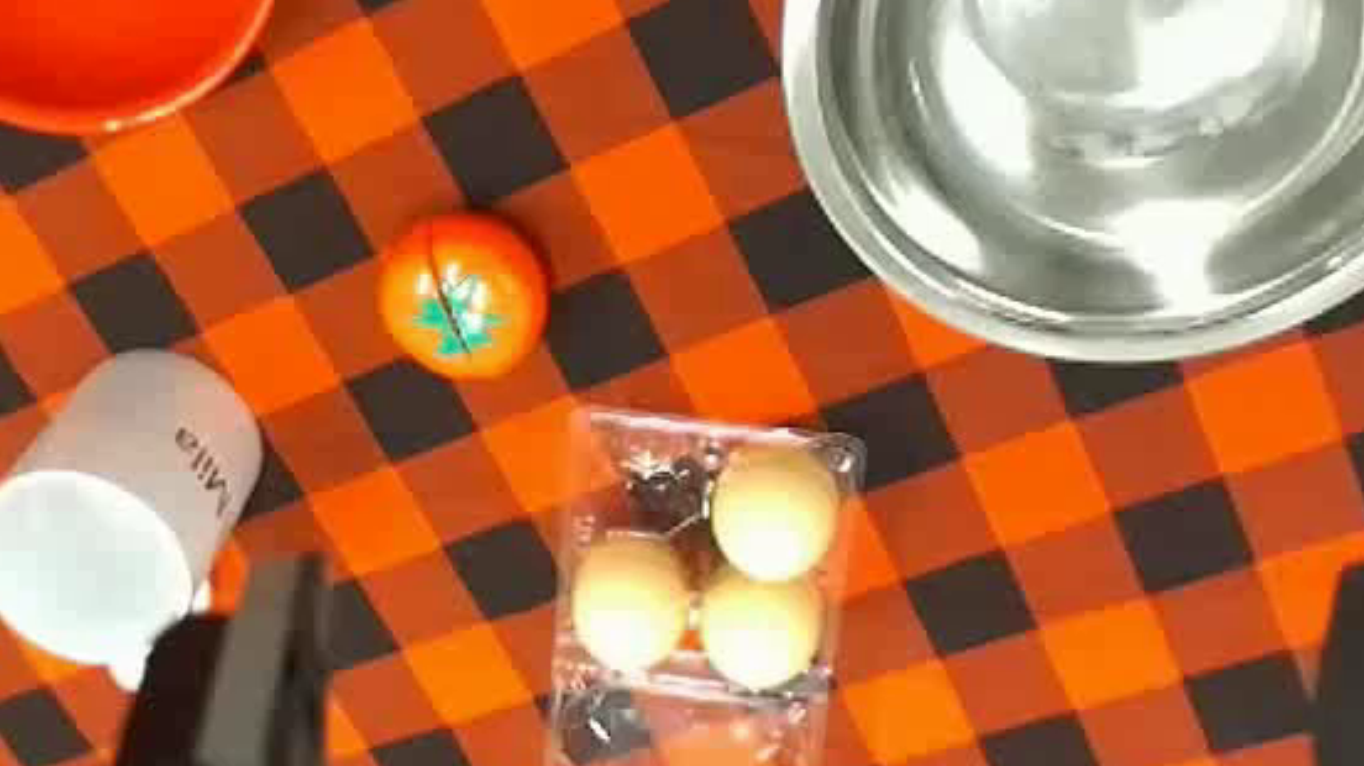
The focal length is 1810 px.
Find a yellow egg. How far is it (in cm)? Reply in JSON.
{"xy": [631, 594], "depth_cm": 65.3}
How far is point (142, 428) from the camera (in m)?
0.653
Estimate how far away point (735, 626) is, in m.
0.635
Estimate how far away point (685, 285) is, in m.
0.648
